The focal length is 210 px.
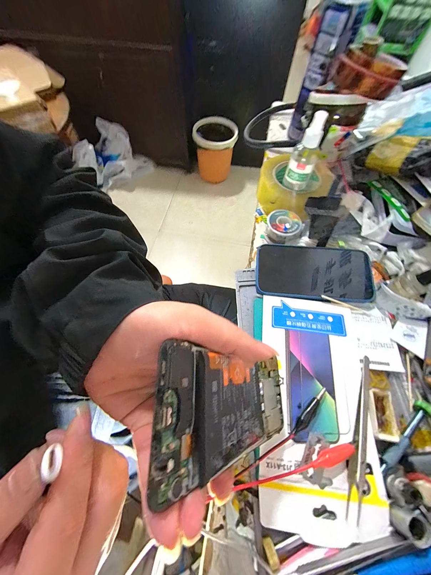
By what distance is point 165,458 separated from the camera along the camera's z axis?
9.8cm

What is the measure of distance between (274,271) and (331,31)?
401mm

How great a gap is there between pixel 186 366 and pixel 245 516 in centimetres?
20.2

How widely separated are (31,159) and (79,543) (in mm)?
276

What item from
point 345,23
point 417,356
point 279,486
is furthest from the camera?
point 345,23

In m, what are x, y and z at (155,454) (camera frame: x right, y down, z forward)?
(-0.027, 0.077, 0.096)

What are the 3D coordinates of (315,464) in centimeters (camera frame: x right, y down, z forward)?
(9.6, 16.9, 20.1)

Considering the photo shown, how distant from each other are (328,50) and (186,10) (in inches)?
50.21

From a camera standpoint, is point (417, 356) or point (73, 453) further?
point (417, 356)

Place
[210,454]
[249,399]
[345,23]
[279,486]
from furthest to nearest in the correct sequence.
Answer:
1. [345,23]
2. [279,486]
3. [249,399]
4. [210,454]

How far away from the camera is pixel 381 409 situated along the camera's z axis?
23.5 centimetres

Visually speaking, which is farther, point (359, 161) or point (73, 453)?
point (359, 161)

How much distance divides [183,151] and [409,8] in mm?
1329

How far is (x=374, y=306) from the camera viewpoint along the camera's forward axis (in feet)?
0.967

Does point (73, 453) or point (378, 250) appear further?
point (378, 250)

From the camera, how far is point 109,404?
0.139 metres

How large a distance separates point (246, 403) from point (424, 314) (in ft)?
0.886

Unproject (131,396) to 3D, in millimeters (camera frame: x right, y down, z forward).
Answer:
(-57, 73, 142)

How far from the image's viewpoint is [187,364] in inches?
4.72

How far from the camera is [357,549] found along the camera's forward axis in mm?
183

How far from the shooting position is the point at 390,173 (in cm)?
32.1

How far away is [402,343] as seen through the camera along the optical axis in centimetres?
26.9

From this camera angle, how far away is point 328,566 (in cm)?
17.5
